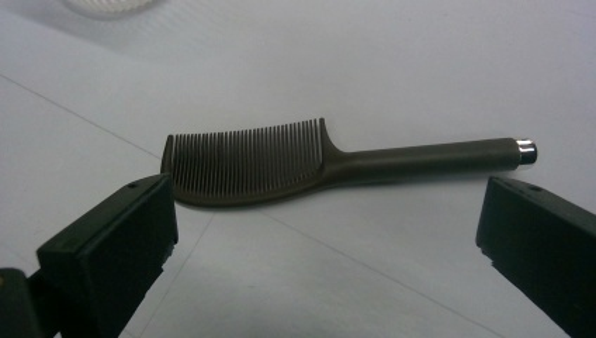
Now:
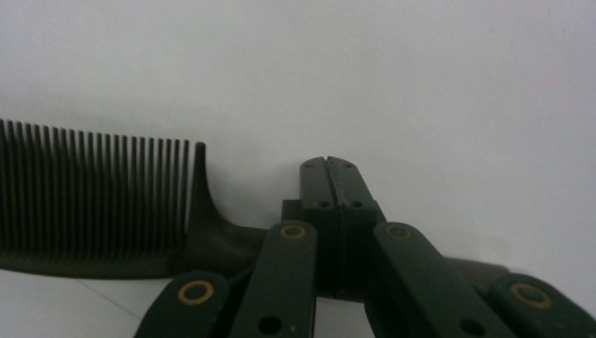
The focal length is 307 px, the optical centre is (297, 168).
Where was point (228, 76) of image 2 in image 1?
[331, 98]
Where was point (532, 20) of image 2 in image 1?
[498, 51]
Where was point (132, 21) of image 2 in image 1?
[277, 78]
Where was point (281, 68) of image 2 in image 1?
[360, 91]
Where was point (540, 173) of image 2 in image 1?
[527, 130]
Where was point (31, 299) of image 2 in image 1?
[233, 225]
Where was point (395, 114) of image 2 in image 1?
[429, 107]
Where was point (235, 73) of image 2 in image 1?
[335, 97]
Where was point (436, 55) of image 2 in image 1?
[446, 75]
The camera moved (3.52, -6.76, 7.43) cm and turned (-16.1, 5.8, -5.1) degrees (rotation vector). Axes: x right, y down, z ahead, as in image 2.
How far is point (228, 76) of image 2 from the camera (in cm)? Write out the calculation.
In image 1: (331, 98)
Lens distortion: small
Without the rotation = (331, 98) rotated by (16.1, -5.8, 5.1) degrees = (312, 2)
Disparity in x = 312 - 228 = 84 px
Pixels from centre = 312 - 297 = 15 px
Depth = (focal length * move right - pixels from centre * move ahead) / disparity = (307 * 3.52 - 15 * 7.43) / 84 = (1080.64 - 111.45) / 84 = 969.19 / 84 = 11.5 cm
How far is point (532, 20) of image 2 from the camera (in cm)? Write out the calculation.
In image 1: (498, 51)
Lens distortion: small
Without the rotation = (498, 51) rotated by (16.1, -5.8, 5.1) degrees = (496, -30)
Disparity in y = -30 - 20 = -50 px
Pixels from centre = -30 - 168 = -198 px
Depth = (focal length * move down - pixels from centre * move ahead) / disparity = (307 * (-6.76) - (-198) * 7.43) / (-50) = (-2075.32 - (-1471.14)) / (-50) = -604.18 / (-50) = 12.1 cm
